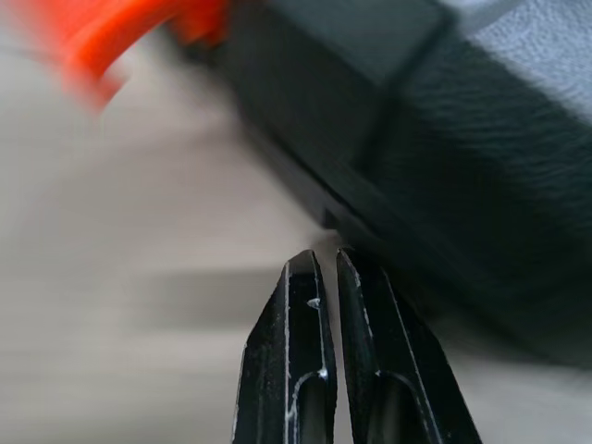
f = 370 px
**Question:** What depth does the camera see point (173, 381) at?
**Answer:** 8.2 cm

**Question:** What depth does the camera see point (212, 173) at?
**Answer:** 10.5 cm

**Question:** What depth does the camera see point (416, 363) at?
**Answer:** 6.0 cm

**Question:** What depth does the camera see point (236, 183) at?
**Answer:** 10.5 cm

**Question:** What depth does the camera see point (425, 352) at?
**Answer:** 6.2 cm

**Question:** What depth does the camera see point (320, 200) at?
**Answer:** 9.2 cm

